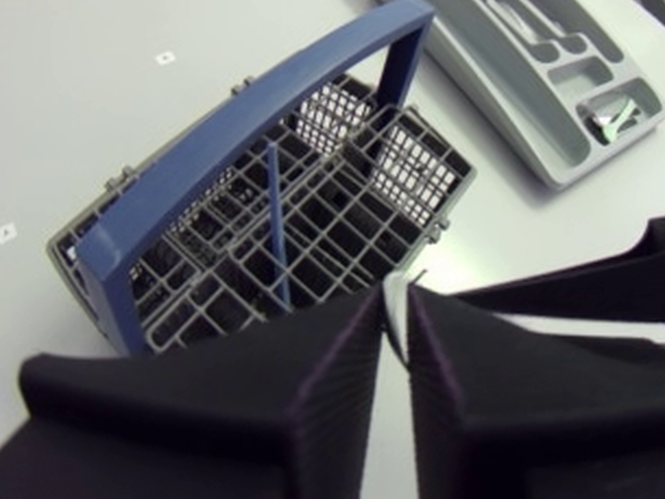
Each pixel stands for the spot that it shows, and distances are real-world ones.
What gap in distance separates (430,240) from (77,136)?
0.325 metres

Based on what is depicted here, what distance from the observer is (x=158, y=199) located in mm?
151

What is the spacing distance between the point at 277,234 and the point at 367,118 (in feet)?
0.344

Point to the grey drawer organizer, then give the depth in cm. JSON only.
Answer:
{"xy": [522, 18], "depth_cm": 58.8}

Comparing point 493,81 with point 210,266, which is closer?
point 210,266

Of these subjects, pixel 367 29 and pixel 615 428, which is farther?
pixel 367 29

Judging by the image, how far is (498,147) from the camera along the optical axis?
477 mm

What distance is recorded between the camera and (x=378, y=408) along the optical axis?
1.129ft

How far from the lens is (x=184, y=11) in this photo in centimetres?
48.9

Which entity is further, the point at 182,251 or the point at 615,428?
the point at 182,251

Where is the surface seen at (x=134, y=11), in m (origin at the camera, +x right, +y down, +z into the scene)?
(-0.232, -0.253, 0.478)

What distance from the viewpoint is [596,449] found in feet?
0.116

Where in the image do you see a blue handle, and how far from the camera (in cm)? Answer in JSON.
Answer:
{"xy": [288, 83], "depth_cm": 17.6}

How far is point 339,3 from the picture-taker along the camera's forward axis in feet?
1.766

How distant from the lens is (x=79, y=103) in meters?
0.413

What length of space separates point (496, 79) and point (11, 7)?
0.594 metres

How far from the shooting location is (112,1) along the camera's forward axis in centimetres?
47.9

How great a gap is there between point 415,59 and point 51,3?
1.533 ft

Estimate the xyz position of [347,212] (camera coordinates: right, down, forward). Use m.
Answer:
(0.008, -0.020, 0.272)
